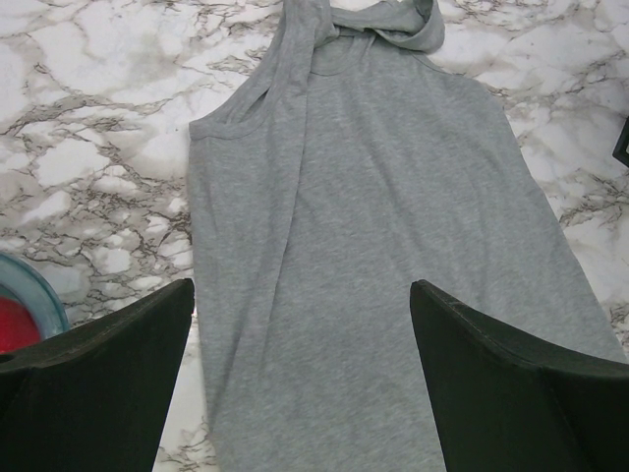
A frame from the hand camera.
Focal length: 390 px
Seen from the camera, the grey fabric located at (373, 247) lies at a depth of 37.4 cm.
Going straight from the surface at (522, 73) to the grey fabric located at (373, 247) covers 29.6 cm.
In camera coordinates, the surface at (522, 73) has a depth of 46.0 cm.
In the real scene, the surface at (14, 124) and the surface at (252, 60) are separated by 22.3 cm, point to point.
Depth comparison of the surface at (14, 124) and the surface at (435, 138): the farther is the surface at (435, 138).
